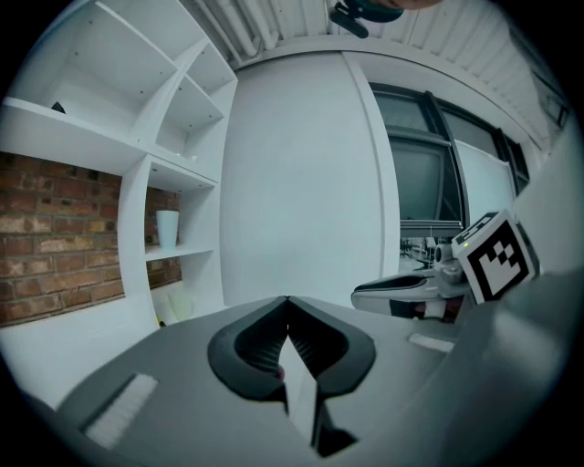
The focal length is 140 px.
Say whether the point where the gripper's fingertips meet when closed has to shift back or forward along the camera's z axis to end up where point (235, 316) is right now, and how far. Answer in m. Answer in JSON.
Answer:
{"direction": "back", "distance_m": 0.037}

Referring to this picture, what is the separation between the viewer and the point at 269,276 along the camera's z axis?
0.812m

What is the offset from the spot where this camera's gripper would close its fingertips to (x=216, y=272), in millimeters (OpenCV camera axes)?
(-297, 111, 378)

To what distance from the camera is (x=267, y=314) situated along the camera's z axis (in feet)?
0.260

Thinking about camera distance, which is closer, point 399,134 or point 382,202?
point 382,202

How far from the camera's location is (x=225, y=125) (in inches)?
19.69

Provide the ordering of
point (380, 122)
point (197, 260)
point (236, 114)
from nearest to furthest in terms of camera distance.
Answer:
point (197, 260), point (380, 122), point (236, 114)

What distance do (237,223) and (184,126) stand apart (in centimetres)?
62.2

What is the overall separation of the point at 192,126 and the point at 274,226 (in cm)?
69.6

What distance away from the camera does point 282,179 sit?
800 millimetres

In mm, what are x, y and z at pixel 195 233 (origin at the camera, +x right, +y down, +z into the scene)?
(-390, 15, 499)

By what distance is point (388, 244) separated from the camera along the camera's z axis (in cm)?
69.2

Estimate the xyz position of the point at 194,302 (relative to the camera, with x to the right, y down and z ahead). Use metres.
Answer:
(-0.405, 0.305, 0.473)

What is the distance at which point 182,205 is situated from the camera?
0.521 m

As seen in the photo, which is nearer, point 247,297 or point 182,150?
point 182,150

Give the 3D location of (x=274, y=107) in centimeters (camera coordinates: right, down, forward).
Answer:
(-12.3, -91.4, 81.3)

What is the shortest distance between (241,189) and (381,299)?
0.905 meters

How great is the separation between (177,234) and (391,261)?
3.714 feet

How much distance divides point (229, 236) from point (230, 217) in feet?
0.414

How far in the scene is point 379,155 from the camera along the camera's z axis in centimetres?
70.0

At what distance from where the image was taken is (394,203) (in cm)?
68.7

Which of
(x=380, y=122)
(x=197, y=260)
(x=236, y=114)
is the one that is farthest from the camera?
(x=236, y=114)

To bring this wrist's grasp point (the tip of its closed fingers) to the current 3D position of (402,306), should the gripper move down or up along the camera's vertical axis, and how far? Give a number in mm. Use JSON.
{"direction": "down", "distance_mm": 20}

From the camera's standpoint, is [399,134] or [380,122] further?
[399,134]

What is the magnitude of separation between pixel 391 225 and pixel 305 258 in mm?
536

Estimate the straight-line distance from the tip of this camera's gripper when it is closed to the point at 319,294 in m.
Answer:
0.747

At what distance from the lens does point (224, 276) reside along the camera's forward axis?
867 mm
